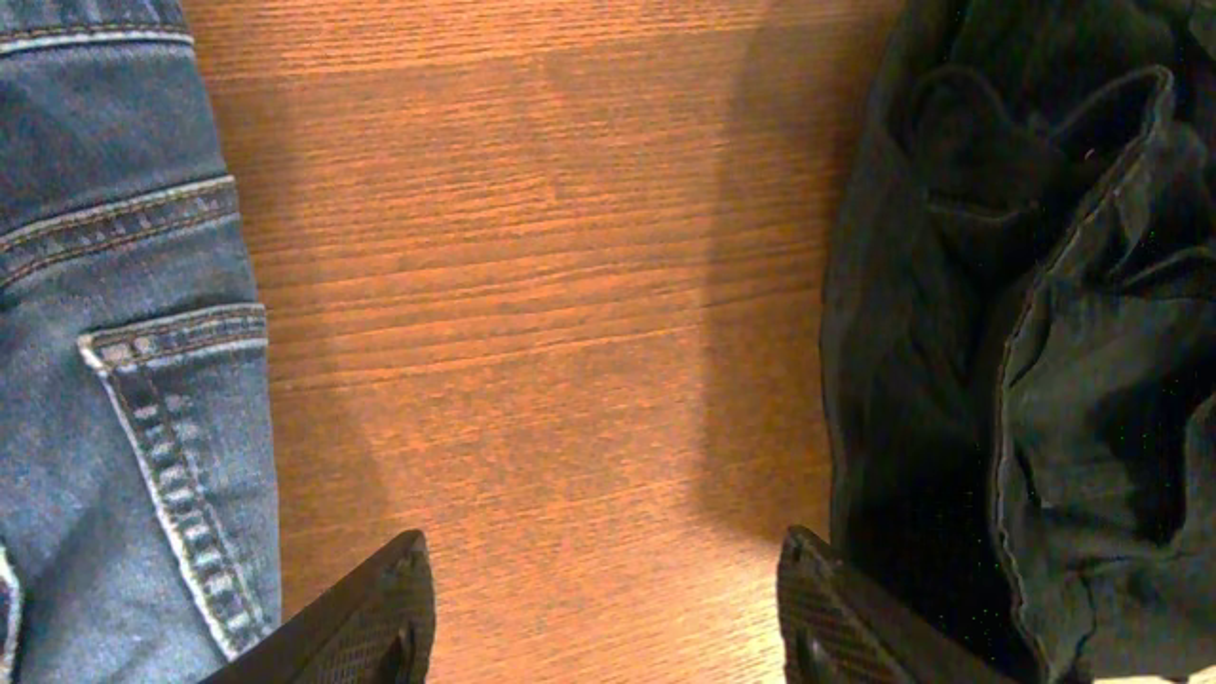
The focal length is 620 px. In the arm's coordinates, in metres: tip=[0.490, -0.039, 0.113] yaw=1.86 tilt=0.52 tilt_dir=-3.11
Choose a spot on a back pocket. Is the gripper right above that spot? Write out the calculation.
Back pocket: pixel (179, 363)
Going straight down, the gripper lands at: (555, 455)
Gap right in the picture ~ -0.104 m
Gap up in the picture ~ 0.030 m
Picture right, in the arm's axes = (cos(yaw), sin(yaw)) = (cos(1.86), sin(1.86)) = (-0.285, 0.958)
Picture up, in the arm's axes = (-sin(yaw), cos(yaw)) = (-0.958, -0.285)
Move = gap right * picture right + gap up * picture up = -0.104 * (-0.285, 0.958) + 0.030 * (-0.958, -0.285) = (0.001, -0.108) m
Target = tip + move = (0.490, -0.039) + (0.001, -0.108) = (0.491, -0.147) m
Distance to move = sqrt(0.001**2 + (-0.108)**2) = 0.108 m
Lined up (within 0.02 m)? 0.108 >= 0.02, so no
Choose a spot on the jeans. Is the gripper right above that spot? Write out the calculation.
Jeans: pixel (137, 464)
Going straight down, the gripper lands at: (555, 455)
Gap right in the picture ~ -0.111 m
Gap up in the picture ~ 0.004 m
Picture right, in the arm's axes = (cos(yaw), sin(yaw)) = (cos(1.86), sin(1.86)) = (-0.285, 0.958)
Picture up, in the arm's axes = (-sin(yaw), cos(yaw)) = (-0.958, -0.285)
Move = gap right * picture right + gap up * picture up = -0.111 * (-0.285, 0.958) + 0.004 * (-0.958, -0.285) = (0.028, -0.107) m
Target = tip + move = (0.490, -0.039) + (0.028, -0.107) = (0.518, -0.146) m
Distance to move = sqrt(0.028**2 + (-0.107)**2) = 0.111 m
Lined up (within 0.02 m)? 0.111 >= 0.02, so no
